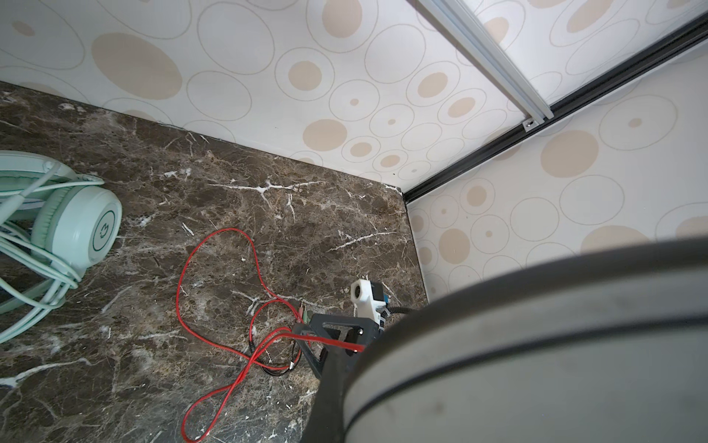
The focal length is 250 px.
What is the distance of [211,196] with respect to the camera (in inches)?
18.58

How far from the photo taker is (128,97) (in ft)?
1.347

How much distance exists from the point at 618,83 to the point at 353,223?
63.9cm

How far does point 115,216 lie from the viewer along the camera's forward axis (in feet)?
1.131

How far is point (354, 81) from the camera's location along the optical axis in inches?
18.01

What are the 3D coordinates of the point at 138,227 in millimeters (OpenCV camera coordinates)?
(-335, 8, 390)

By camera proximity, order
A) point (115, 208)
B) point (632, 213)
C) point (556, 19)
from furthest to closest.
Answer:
1. point (632, 213)
2. point (556, 19)
3. point (115, 208)

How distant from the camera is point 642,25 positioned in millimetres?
437

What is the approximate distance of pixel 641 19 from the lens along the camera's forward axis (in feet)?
1.400

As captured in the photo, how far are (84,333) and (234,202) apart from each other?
0.882ft

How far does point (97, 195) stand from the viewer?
302 mm

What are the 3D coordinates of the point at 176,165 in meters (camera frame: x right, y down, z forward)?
(-0.319, -0.095, 0.452)

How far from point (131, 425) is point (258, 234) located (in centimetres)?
30.3

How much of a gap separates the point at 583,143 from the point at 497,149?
176 millimetres

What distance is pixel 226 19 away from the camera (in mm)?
338

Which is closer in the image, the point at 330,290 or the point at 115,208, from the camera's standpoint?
the point at 115,208

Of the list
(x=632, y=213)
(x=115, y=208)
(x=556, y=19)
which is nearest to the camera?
(x=115, y=208)

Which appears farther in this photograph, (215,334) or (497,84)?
(497,84)

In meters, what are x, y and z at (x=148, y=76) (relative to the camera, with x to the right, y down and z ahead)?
(-0.318, -0.214, 0.389)

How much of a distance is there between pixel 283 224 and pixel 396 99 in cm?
34.5

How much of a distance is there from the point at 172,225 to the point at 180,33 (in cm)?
26.9

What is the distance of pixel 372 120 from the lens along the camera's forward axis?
1.834 ft
